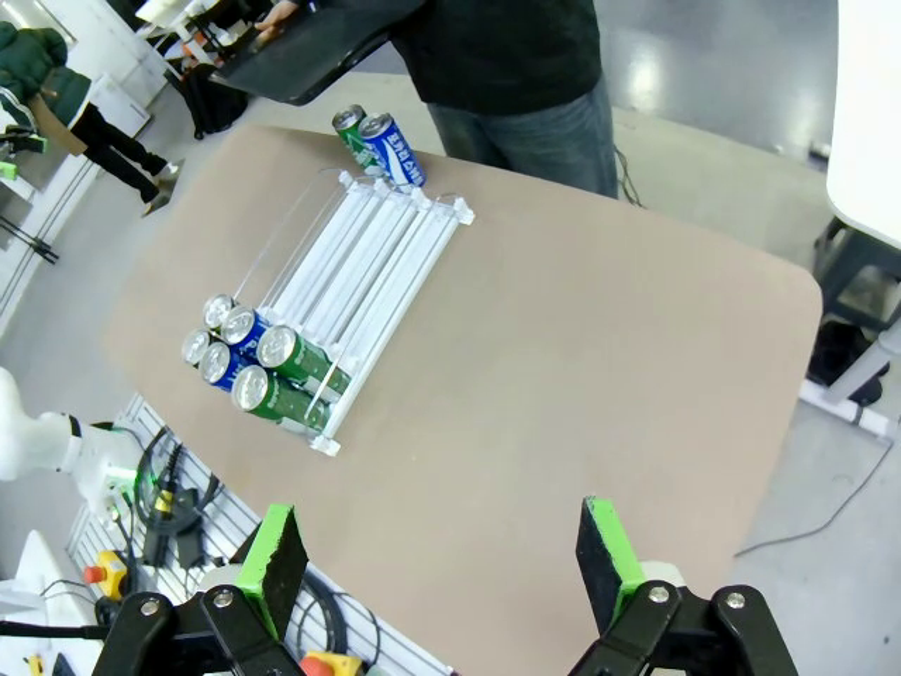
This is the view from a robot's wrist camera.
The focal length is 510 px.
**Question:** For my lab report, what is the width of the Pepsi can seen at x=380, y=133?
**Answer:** 48mm

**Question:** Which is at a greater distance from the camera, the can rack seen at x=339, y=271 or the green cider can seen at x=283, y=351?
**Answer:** the can rack

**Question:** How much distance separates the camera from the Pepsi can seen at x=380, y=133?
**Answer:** 645mm

